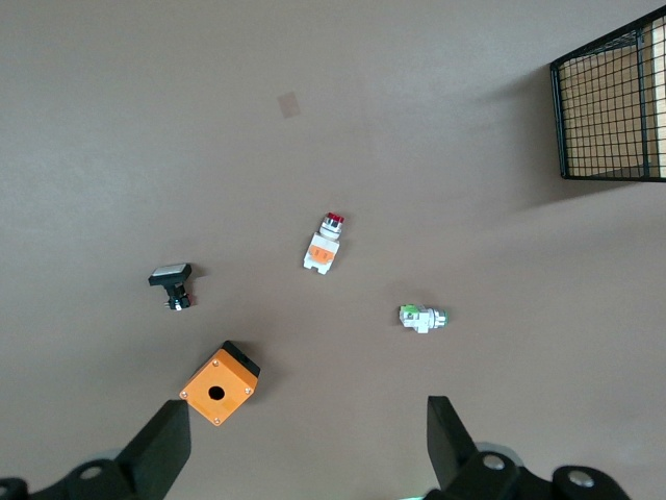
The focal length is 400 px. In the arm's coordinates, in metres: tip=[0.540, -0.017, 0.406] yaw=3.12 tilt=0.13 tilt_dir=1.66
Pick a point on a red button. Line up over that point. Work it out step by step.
Red button: pixel (325, 242)
Going straight down, the gripper lands at: (324, 238)
Gap right in the picture ≈ 0.001 m
Gap up in the picture ≈ -0.005 m
Picture right, in the arm's axes = (cos(yaw), sin(yaw)) = (cos(3.12), sin(3.12)) = (-1.000, 0.022)
Picture up, in the arm's axes = (-sin(yaw), cos(yaw)) = (-0.022, -1.000)
Move = gap right × picture right + gap up × picture up = 0.001 × (-1.000, 0.022) + (-0.005) × (-0.022, -1.000) = (-0.001, 0.005) m
Target = tip + move = (0.540, -0.017) + (-0.001, 0.005) = (0.539, -0.012) m
Length of the move = √((-0.001)² + 0.005²) = 0.005 m
Lined up before moving (within 0.02 m)? 0.005 < 0.02, so yes
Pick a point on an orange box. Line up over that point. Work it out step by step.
Orange box: pixel (219, 384)
Going straight down, the gripper lands at: (324, 238)
Gap right in the picture ≈ -0.147 m
Gap up in the picture ≈ -0.192 m
Picture right, in the arm's axes = (cos(yaw), sin(yaw)) = (cos(3.12), sin(3.12)) = (-1.000, 0.022)
Picture up, in the arm's axes = (-sin(yaw), cos(yaw)) = (-0.022, -1.000)
Move = gap right × picture right + gap up × picture up = -0.147 × (-1.000, 0.022) + (-0.192) × (-0.022, -1.000) = (0.151, 0.189) m
Target = tip + move = (0.540, -0.017) + (0.151, 0.189) = (0.691, 0.172) m
Length of the move = √(0.151² + 0.189²) = 0.242 m
Lined up before moving (within 0.02 m)? 0.242 ≥ 0.02, so no
